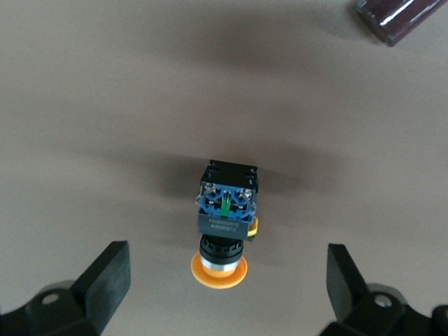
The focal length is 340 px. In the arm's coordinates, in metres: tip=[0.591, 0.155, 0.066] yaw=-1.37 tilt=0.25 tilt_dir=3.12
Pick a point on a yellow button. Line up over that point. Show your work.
Yellow button: at (223, 232)
Spot straight below the gripper: (238, 201)
Error right in the picture ≈ -0.011 m
Error up in the picture ≈ -0.022 m
Picture right, in the arm's axes = (cos(yaw), sin(yaw)) = (cos(-1.37), sin(-1.37)) = (0.199, -0.980)
Picture up, in the arm's axes = (-sin(yaw), cos(yaw)) = (0.980, 0.199)
Move = error right × picture right + error up × picture up = -0.011 × (0.199, -0.980) + (-0.022) × (0.980, 0.199) = (-0.024, 0.006) m
New position = tip + move = (0.591, 0.155) + (-0.024, 0.006) = (0.567, 0.161) m
Distance to move = √((-0.024)² + 0.006²) = 0.025 m
Lined up before the move (within 0.02 m)? 0.025 ≥ 0.02, so no
